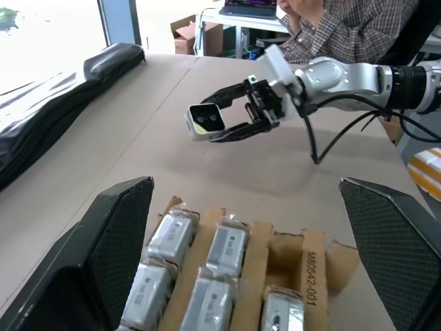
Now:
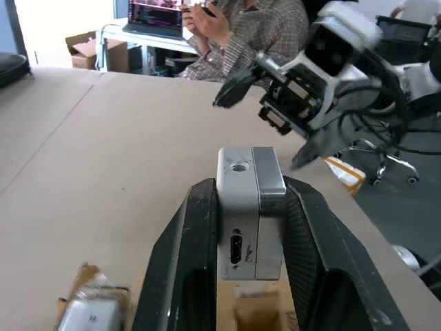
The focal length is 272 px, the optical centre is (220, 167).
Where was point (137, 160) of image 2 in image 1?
hidden
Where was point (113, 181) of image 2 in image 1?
[198, 147]
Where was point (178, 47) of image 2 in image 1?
[270, 26]
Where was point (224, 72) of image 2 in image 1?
[313, 51]
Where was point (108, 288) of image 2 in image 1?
[187, 211]
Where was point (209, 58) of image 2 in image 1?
[299, 39]
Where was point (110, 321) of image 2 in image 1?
[186, 229]
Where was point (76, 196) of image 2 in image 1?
[171, 155]
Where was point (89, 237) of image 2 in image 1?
[178, 184]
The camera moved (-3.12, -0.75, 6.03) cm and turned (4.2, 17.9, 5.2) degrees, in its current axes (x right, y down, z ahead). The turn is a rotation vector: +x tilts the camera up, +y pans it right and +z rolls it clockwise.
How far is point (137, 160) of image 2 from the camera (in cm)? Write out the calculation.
In image 1: hidden, so can't triangulate
Depth: about 33.0 cm
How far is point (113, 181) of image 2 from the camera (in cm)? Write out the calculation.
In image 1: (198, 147)
Lens distortion: small
With the camera's turn undone = (198, 147) rotated by (-4.2, -17.9, -5.2) degrees = (106, 173)
Shift in y = 173 - 181 = -8 px, too small to triangulate
Depth: about 29.1 cm
